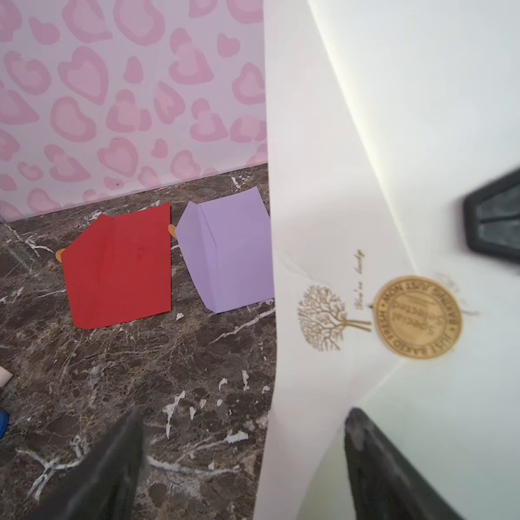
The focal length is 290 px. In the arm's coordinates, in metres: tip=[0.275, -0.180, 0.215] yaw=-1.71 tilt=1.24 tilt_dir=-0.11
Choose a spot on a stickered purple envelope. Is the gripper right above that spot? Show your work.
Stickered purple envelope: at (222, 230)
Spot straight below the gripper: (261, 507)
Gap right in the image ≈ -0.047 m
Gap up in the image ≈ 0.320 m
Image right, in the arm's axes = (cos(yaw), sin(yaw)) = (cos(-1.71), sin(-1.71)) = (-0.139, -0.990)
Image up, in the arm's axes = (-sin(yaw), cos(yaw)) = (0.990, -0.139)
Move = gap right × image right + gap up × image up = -0.047 × (-0.139, -0.990) + 0.320 × (0.990, -0.139) = (0.323, 0.002) m
Goal = tip + move = (0.275, -0.180) + (0.323, 0.002) = (0.598, -0.178) m
Distance to move = √(0.323² + 0.002²) = 0.323 m
Lined up (within 0.02 m)? 0.323 ≥ 0.02, so no
